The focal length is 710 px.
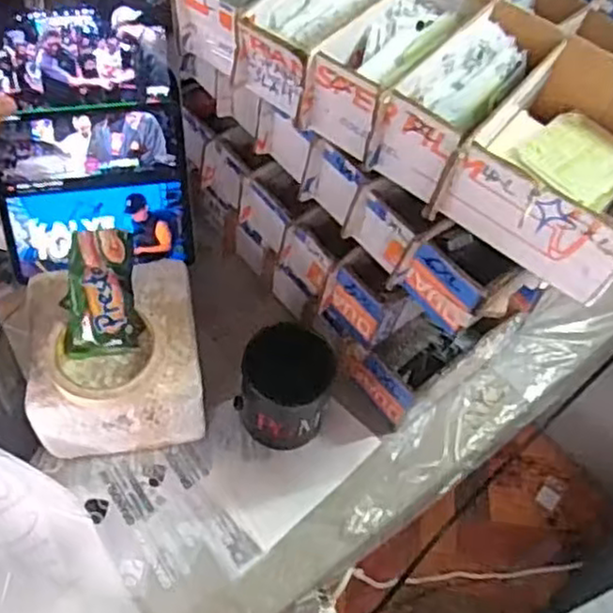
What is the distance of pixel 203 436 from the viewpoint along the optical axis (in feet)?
2.157

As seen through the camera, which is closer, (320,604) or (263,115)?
(263,115)

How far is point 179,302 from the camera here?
62.1 centimetres

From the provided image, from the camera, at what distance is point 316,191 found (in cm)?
62.3

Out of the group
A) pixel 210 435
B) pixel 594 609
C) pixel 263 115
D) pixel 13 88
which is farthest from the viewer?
pixel 210 435

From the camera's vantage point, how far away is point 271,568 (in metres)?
0.613

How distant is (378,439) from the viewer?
0.690 meters

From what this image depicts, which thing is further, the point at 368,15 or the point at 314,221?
the point at 314,221

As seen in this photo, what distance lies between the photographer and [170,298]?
0.622 meters

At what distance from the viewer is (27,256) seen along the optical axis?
62.4 centimetres

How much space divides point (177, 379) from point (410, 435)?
0.242m

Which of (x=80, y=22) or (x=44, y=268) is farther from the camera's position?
(x=44, y=268)

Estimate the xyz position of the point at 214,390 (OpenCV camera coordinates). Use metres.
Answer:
(-0.090, 0.082, 0.698)

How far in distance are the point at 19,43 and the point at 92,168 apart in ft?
0.368

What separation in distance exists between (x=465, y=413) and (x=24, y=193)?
1.506ft

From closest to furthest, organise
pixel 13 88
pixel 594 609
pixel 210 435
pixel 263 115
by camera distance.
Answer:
1. pixel 594 609
2. pixel 13 88
3. pixel 263 115
4. pixel 210 435

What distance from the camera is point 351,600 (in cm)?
130.0

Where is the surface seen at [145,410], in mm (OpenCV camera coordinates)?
(-134, 87, 597)

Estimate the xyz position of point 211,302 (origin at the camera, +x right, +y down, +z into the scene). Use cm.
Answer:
(-9.9, -0.4, 73.9)

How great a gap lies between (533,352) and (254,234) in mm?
317

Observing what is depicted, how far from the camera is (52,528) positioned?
23.82 inches

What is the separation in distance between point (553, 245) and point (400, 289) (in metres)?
0.146

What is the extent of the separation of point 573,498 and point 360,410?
88.4cm
